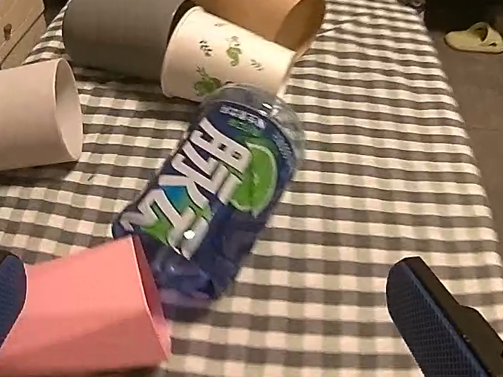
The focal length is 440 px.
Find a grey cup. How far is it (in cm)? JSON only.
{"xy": [118, 34], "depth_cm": 31.8}
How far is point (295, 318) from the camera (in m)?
0.216
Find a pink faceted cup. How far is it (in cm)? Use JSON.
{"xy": [89, 323], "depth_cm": 16.5}
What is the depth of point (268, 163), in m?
0.221
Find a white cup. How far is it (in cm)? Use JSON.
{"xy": [5, 122], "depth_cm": 25.2}
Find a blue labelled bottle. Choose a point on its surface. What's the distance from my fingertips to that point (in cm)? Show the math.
Where the fingertips would meet: pixel (212, 249), depth ≈ 12.9 cm
Blue labelled bottle: pixel (216, 193), depth ≈ 20.0 cm
Ahead = object depth - fingertip depth = 20.0 - 12.9 = 7.1 cm
Right of the fingertips ≈ 0.3 cm
Down from the fingertips ≈ -0.7 cm
Distance = √(ahead² + right² + down²) = √(7.1² + 0.3² + (-0.7)²) = 7.1 cm
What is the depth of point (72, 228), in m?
0.259
